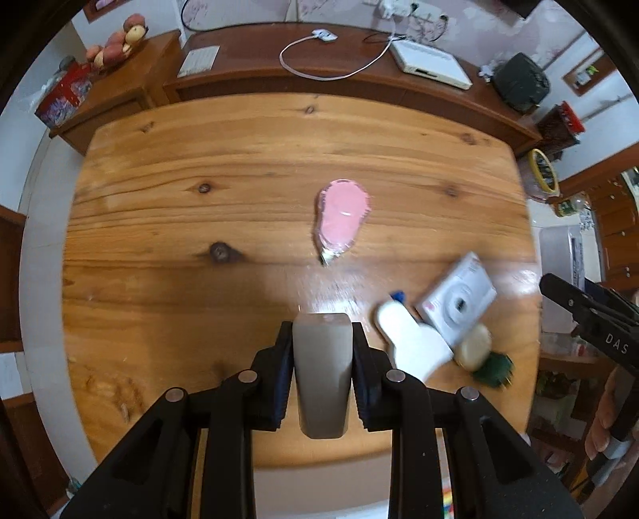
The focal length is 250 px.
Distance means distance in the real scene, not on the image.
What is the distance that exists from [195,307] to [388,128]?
0.276m

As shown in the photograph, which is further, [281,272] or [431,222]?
[431,222]

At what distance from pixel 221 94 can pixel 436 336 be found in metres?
0.909

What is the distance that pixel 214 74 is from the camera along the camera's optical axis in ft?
1.759

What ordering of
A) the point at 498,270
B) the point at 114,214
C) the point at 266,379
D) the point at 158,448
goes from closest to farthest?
the point at 158,448
the point at 266,379
the point at 114,214
the point at 498,270

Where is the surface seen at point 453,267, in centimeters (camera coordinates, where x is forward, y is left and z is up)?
(22.5, -13.7, -0.1)

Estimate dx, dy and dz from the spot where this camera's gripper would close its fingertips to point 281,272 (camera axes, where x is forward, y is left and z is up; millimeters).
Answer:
(76, 33, 30)

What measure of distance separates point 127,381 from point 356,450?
24.1 centimetres

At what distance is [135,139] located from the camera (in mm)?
201

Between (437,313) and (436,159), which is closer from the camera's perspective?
(437,313)

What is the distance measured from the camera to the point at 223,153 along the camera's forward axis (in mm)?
214

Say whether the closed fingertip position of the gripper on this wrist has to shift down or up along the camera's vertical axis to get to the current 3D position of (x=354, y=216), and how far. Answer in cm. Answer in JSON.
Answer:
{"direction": "up", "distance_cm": 7.8}

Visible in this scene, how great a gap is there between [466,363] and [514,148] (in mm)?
1390

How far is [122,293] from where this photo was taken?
182 mm

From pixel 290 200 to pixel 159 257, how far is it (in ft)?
0.442

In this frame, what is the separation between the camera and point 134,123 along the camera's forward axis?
203 mm

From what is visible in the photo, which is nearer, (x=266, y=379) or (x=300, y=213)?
(x=266, y=379)

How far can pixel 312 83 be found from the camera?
643 mm

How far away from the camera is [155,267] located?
0.626 ft

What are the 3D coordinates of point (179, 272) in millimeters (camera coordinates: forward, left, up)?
(194, 126, -5)

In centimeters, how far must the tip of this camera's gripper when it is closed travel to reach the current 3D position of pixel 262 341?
8.7

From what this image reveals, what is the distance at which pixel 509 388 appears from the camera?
0.226 metres

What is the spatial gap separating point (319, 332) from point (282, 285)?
12.8 centimetres

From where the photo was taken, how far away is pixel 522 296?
24.5cm

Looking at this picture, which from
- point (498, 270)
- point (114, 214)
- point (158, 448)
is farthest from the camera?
point (498, 270)

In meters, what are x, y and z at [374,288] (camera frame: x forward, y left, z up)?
(0.217, -0.049, -0.019)

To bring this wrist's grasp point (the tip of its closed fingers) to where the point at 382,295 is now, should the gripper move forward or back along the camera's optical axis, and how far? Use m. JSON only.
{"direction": "forward", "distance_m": 0.086}
